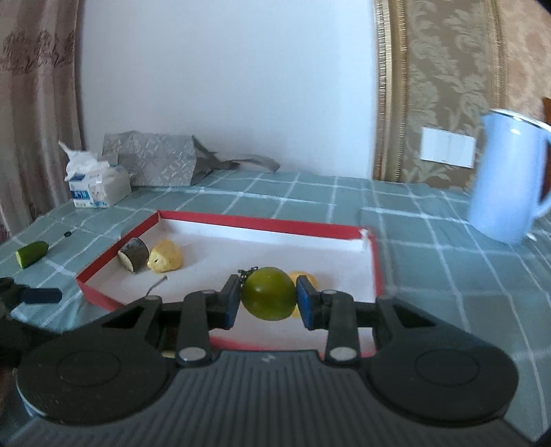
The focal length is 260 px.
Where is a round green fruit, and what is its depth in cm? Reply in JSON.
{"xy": [269, 293], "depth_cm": 12.8}
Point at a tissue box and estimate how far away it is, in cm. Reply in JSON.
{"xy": [98, 189], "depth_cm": 46.6}
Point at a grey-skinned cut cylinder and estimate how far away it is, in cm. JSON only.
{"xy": [133, 259], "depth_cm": 28.7}
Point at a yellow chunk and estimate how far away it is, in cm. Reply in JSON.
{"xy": [166, 260], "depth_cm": 29.1}
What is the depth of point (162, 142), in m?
0.54
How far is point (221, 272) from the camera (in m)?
0.30
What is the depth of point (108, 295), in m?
0.25
